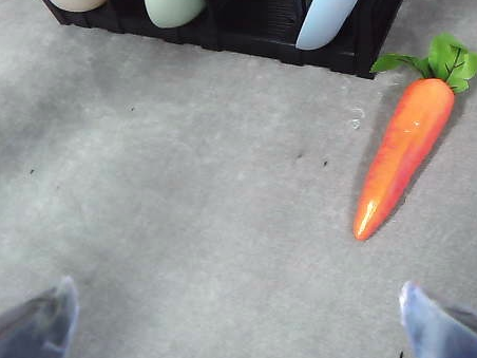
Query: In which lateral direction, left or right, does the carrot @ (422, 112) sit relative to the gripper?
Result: Right.
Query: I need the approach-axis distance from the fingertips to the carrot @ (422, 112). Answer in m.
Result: About 0.250 m.
